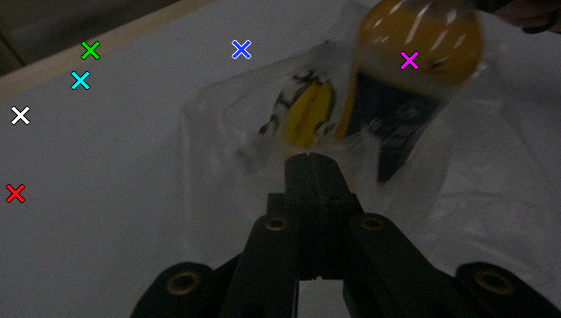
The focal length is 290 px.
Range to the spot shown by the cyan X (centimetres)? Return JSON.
{"value_cm": 28.9}

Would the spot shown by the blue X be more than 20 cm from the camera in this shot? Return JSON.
{"value": true}

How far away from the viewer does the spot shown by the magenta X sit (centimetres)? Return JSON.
{"value_cm": 12.6}

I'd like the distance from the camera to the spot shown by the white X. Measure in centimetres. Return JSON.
{"value_cm": 25.8}

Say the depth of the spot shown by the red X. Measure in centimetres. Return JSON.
{"value_cm": 21.4}

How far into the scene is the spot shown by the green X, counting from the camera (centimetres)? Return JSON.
{"value_cm": 31.8}

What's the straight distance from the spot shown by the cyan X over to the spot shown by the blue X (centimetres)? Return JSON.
{"value_cm": 17.1}

